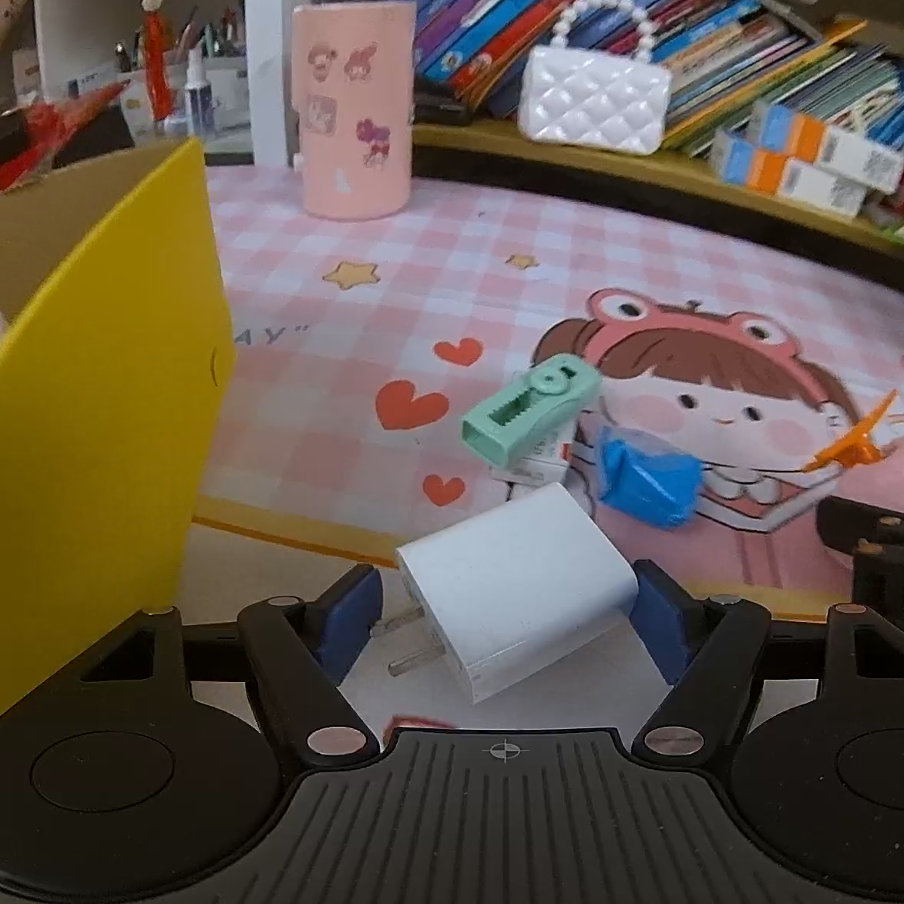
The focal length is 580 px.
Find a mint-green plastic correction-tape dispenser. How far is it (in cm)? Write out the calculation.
Location: (549, 394)
Opposite edges: (512, 383), (549, 431)
Span in pixels = √((549 − 512)² + (431 − 383)²) = 61 px
True span ≈ 2.3 cm
Distance from the camera = focal length × true span / span in pixels = 580 × 2.3 / 61 = 21.9 cm
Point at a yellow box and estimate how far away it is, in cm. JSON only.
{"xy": [44, 519], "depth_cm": 9.6}
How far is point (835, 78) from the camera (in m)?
0.395
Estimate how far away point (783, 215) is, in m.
0.436
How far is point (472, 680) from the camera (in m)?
0.119
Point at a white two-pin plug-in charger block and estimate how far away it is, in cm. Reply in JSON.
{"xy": [519, 585], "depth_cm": 13.2}
